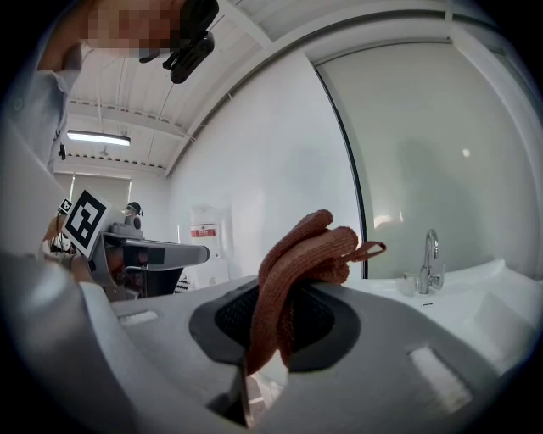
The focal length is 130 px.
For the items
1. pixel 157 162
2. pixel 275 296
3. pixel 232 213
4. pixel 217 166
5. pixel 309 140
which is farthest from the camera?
pixel 157 162

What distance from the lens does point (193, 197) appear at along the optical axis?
1.753 m

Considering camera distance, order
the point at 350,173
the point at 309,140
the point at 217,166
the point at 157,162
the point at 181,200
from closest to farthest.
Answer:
1. the point at 350,173
2. the point at 309,140
3. the point at 217,166
4. the point at 181,200
5. the point at 157,162

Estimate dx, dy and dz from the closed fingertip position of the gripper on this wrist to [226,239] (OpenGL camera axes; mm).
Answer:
(-430, -188, -1038)

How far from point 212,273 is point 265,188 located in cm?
79.9

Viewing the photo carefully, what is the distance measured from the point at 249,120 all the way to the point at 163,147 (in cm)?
264.1

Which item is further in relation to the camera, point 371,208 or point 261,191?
point 261,191

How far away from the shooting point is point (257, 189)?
3.050ft

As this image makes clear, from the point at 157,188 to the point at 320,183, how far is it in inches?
169.16

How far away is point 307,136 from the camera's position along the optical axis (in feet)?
2.311

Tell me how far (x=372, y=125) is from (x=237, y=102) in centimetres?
148.8

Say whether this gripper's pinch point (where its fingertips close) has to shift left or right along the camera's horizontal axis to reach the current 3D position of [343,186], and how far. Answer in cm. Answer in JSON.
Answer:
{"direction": "right", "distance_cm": 35.3}

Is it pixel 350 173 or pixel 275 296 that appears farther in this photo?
pixel 350 173

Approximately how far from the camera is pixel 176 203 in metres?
2.428

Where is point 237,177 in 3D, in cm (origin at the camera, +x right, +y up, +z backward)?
(-31.8, 32.4, -109.7)

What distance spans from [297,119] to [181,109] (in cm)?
208.9

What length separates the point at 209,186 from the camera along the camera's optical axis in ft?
4.657

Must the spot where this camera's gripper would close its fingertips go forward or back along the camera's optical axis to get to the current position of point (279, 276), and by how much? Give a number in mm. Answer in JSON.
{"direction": "back", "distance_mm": 34}

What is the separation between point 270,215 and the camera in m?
0.841

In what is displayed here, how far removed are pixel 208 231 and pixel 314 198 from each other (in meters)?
0.867

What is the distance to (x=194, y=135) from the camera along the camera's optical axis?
198.1cm

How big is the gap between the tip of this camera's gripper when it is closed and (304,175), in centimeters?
69.1

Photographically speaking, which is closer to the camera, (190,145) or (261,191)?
(261,191)

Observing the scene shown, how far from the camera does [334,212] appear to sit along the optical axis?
1.953ft

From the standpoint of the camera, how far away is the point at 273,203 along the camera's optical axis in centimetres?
83.1

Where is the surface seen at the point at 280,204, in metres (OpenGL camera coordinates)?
(0.048, 0.057, -0.797)

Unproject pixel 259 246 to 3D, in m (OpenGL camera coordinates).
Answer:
(-0.096, -0.231, -0.887)
